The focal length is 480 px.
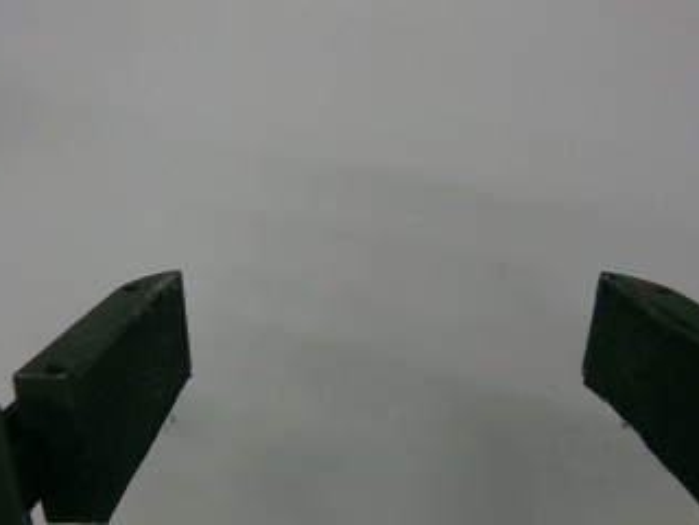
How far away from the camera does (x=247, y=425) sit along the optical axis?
0.119 m

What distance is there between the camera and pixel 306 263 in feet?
0.481

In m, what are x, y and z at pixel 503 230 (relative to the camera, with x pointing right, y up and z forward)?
(0.050, 0.010, 0.154)

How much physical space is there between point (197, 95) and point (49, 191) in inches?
2.63

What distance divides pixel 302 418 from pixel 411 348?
0.035 metres

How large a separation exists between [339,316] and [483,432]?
0.049m

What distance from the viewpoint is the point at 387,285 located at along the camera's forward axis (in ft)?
0.467

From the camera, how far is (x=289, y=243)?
5.92 inches

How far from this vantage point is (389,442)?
0.118 m

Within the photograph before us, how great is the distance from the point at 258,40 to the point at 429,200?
4.55 inches

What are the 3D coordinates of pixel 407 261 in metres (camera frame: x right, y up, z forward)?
(0.018, 0.000, 0.147)

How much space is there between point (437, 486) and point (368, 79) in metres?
0.155

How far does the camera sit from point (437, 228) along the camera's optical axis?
0.155 m

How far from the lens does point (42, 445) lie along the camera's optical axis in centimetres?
6.0

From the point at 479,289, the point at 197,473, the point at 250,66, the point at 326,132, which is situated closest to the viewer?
the point at 197,473

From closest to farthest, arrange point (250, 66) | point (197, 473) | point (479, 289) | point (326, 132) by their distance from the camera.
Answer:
1. point (197, 473)
2. point (479, 289)
3. point (326, 132)
4. point (250, 66)

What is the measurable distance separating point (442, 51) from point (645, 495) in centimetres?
17.8

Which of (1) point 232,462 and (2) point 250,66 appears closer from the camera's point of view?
(1) point 232,462

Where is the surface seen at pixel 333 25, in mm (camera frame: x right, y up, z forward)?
(-8, 110, 219)

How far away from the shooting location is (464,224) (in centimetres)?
15.5

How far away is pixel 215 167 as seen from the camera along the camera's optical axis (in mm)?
168

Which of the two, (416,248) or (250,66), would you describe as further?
(250,66)

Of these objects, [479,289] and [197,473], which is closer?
[197,473]
